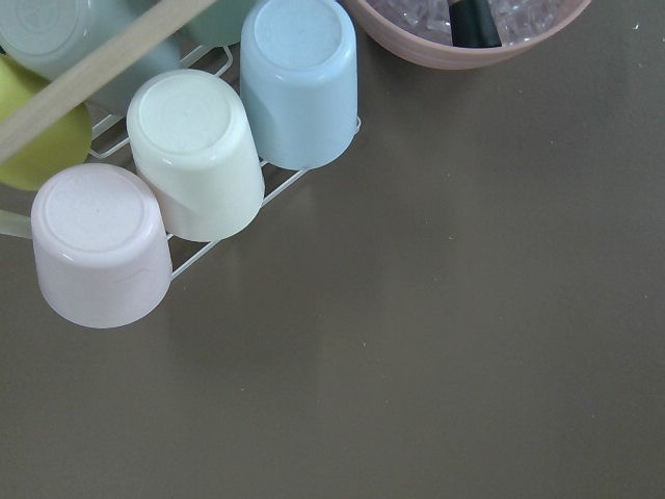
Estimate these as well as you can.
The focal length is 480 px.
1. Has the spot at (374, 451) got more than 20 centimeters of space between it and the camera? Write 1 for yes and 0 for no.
1
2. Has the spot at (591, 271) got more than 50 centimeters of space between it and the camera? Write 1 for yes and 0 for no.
0
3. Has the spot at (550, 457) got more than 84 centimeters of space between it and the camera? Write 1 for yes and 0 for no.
0
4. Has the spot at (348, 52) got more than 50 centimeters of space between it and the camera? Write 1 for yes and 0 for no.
0
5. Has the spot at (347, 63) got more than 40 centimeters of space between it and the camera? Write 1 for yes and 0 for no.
0
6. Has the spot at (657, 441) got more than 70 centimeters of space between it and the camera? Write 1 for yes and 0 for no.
0
